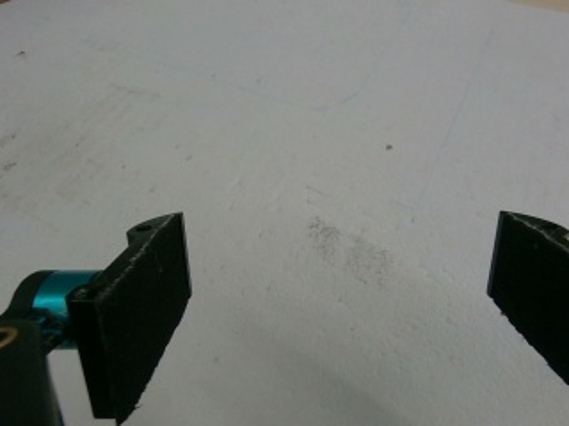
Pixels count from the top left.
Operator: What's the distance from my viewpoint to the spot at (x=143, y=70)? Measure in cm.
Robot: 32.7 centimetres.
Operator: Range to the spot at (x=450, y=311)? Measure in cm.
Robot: 18.9 centimetres.
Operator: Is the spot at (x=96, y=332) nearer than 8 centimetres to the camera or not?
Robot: Yes.
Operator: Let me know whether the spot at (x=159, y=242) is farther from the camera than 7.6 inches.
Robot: No.
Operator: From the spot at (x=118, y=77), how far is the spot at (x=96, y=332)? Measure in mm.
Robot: 309 millimetres.
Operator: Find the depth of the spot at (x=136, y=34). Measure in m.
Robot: 0.360 metres.
